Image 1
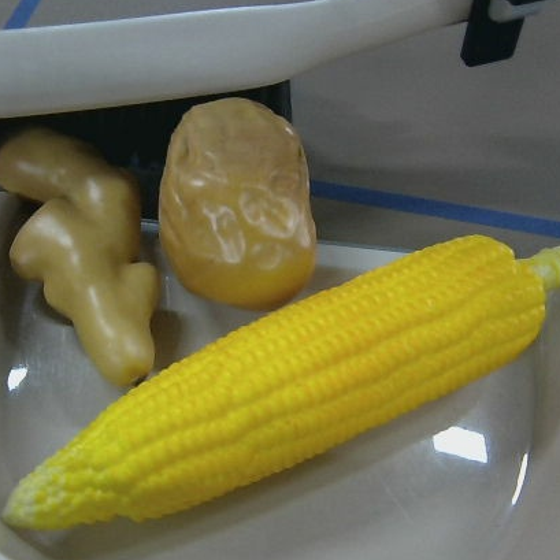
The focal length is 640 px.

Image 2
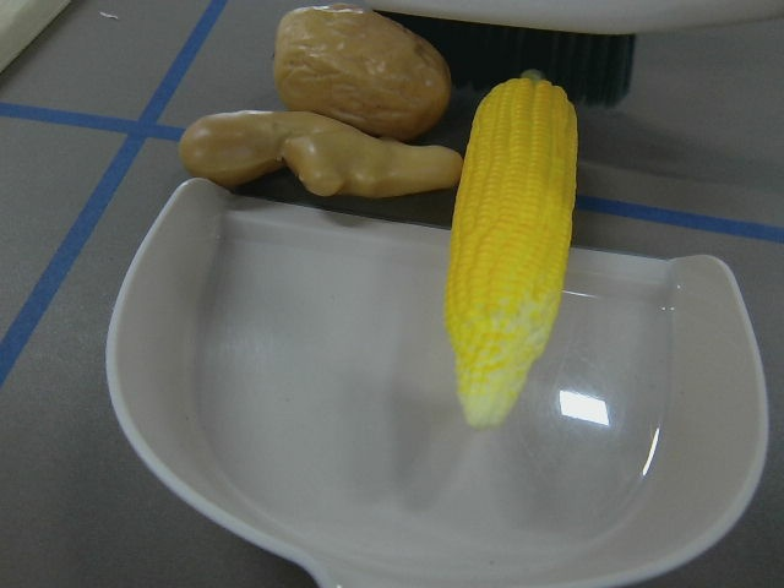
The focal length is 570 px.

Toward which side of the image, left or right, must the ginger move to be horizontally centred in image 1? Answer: Right.
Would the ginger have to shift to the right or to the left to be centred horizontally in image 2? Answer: Right.
